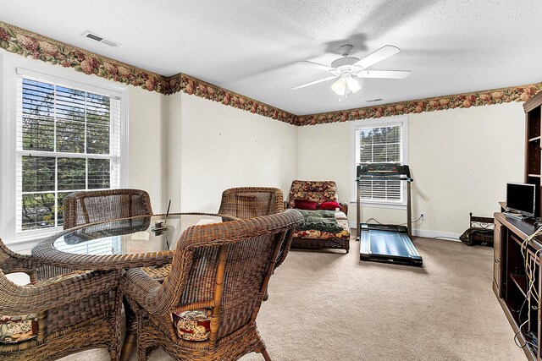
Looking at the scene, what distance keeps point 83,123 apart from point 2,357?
7.90 ft

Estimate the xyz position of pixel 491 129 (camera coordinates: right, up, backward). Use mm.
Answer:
(3579, 824, -4168)

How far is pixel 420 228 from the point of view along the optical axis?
4.77m

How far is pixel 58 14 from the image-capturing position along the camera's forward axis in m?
2.18

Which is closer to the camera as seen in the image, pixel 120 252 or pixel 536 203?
pixel 120 252

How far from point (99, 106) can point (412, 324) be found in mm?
3844

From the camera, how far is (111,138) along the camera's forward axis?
123 inches

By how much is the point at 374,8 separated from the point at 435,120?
3329mm

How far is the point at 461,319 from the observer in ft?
6.85

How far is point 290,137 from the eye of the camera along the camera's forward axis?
19.4 ft

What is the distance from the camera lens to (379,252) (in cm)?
353

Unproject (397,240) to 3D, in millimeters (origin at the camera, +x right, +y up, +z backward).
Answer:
(1987, -944, -4031)

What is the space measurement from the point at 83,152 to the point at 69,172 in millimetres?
261

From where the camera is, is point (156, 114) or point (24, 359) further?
point (156, 114)

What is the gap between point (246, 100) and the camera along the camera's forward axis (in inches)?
181

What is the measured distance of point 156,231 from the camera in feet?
6.40

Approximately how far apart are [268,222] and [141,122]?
3.05 m

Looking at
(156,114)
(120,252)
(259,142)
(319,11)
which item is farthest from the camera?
(259,142)

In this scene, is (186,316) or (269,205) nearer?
(186,316)

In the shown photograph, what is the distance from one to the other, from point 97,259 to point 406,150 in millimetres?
5108

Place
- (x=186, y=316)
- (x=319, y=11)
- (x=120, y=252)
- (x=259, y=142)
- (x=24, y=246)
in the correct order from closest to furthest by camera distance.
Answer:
1. (x=186, y=316)
2. (x=120, y=252)
3. (x=319, y=11)
4. (x=24, y=246)
5. (x=259, y=142)

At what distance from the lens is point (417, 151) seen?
4.81 m

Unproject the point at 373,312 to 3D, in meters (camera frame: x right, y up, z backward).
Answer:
(0.89, -1.14, -2.22)
